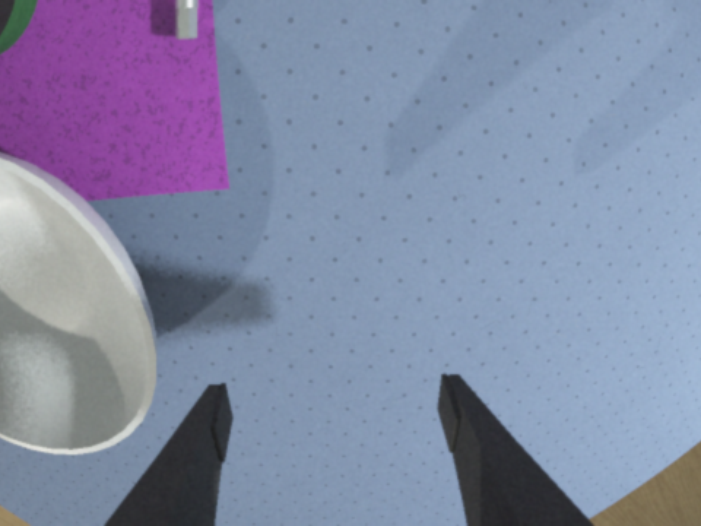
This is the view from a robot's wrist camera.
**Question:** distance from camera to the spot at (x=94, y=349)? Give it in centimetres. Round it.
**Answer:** The camera is 19 cm from the spot at (x=94, y=349).

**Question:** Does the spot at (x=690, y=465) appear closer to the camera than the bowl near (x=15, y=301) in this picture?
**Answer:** No.

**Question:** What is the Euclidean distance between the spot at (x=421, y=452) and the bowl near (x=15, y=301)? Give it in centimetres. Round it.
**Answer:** It's about 21 cm.

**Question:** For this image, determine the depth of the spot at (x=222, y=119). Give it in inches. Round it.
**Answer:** Roughly 6 in from the viewpoint.

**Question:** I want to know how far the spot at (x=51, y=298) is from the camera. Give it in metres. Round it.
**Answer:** Maybe 0.18 m.

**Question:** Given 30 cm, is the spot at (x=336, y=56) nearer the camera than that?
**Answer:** Yes.

